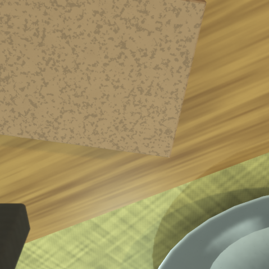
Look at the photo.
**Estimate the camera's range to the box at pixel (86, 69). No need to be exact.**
20 cm

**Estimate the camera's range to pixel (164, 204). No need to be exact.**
30 cm

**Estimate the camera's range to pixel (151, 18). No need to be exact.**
19 cm

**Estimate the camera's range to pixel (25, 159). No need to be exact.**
28 cm

